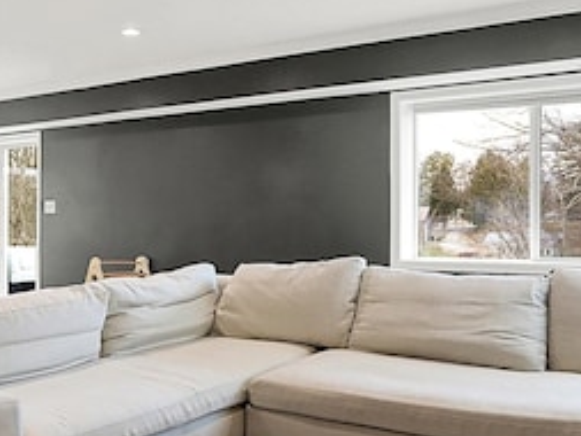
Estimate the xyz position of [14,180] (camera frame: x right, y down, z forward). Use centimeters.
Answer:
(-289, -40, 774)

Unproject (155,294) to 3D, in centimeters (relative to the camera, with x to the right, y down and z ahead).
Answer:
(-70, 40, 389)

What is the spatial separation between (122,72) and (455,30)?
2666 mm

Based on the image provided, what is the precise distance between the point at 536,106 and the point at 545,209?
638 millimetres

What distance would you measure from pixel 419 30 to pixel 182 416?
2939 mm

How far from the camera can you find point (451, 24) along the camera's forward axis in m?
4.74

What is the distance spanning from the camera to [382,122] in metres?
5.28

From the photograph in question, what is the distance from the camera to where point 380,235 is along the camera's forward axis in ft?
17.3

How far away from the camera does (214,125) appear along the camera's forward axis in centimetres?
606

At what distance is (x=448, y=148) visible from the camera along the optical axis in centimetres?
524

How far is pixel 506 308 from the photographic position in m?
3.66

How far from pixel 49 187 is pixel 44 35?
253 centimetres

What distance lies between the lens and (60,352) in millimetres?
3239

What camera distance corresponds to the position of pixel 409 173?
5.29m

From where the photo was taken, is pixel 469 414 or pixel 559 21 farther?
pixel 559 21

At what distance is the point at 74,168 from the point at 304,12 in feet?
10.6

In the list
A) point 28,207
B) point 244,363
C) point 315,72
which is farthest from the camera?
point 28,207

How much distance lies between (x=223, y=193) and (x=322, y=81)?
1.28 meters

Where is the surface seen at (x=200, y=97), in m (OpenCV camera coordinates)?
(-0.69, -0.91, 5.78)

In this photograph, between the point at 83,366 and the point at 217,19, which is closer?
the point at 83,366

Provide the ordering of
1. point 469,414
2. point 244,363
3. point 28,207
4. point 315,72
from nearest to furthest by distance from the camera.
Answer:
1. point 469,414
2. point 244,363
3. point 315,72
4. point 28,207

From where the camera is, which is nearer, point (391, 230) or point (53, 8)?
point (53, 8)

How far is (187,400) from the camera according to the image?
3.06 meters
